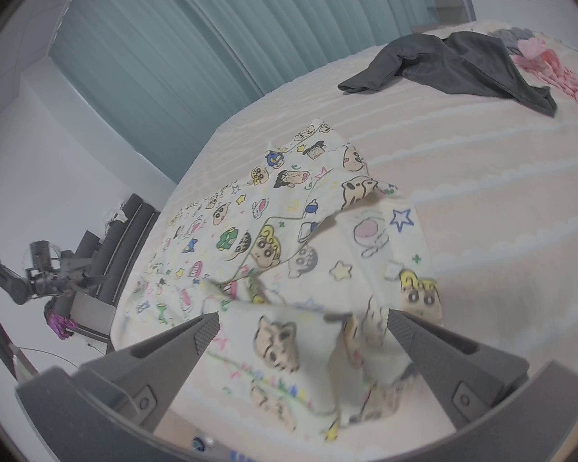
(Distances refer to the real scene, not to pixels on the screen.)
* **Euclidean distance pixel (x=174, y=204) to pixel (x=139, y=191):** 175.1 cm.
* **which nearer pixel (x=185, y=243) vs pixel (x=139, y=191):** Pixel (x=185, y=243).
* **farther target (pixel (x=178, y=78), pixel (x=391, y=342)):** Pixel (x=178, y=78).
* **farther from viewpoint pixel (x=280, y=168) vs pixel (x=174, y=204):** Pixel (x=174, y=204).
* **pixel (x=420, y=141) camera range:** 19.7 cm.
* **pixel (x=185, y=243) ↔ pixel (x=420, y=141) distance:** 48.4 cm.
